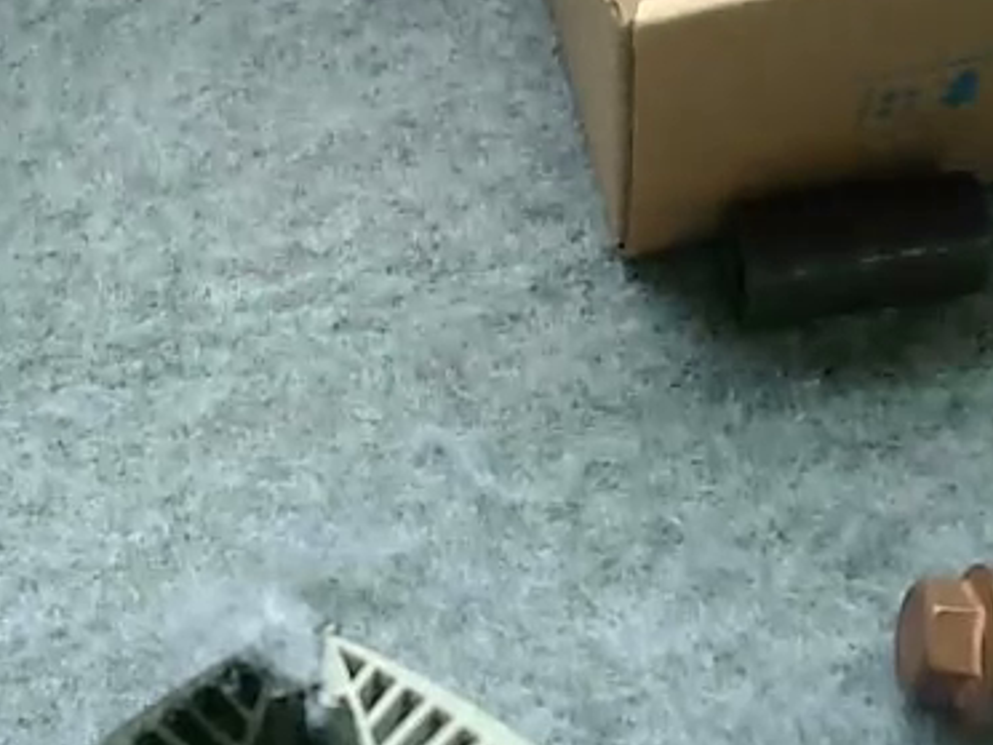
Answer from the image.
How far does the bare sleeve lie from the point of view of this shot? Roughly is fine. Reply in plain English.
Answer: The bare sleeve sits about 17cm away.
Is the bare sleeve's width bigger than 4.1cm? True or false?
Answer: false
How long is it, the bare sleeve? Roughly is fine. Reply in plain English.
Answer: About 3cm, I think.
